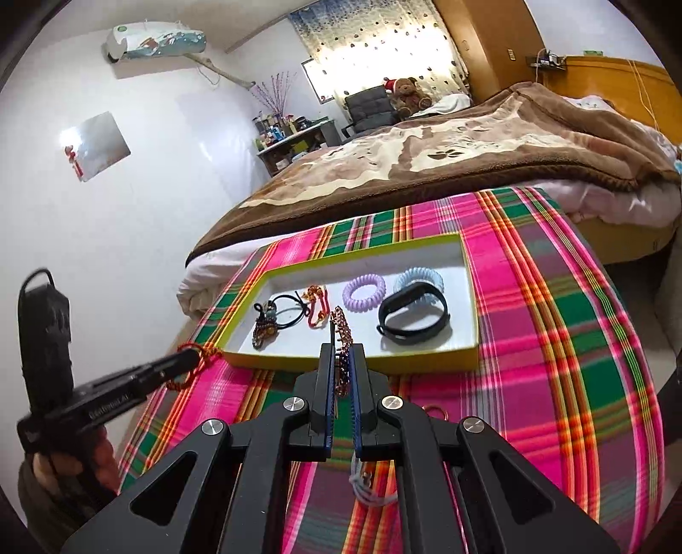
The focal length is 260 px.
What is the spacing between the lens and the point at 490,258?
0.257 metres

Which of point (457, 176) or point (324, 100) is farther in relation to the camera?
point (324, 100)

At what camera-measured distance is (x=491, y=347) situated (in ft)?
0.603

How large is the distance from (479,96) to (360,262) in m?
2.401

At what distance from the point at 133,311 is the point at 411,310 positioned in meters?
1.479

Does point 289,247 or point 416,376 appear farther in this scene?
point 289,247

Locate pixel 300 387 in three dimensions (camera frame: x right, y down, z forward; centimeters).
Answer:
(-1.4, 3.6, 8.9)

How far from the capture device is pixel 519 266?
0.227m

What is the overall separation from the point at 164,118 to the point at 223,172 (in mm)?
712

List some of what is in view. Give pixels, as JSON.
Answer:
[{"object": "chain", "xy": [341, 333]}]

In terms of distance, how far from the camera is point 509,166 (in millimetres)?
417

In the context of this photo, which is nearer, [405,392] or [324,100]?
[405,392]

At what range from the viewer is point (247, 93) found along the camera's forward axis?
2.173m

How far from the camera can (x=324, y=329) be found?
0.279 metres

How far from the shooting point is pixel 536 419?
124mm

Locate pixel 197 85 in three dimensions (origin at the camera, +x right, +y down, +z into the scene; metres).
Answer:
(-1.246, -1.769, 1.543)

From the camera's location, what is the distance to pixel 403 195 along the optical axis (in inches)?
20.91

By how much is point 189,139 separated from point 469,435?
2.219 m
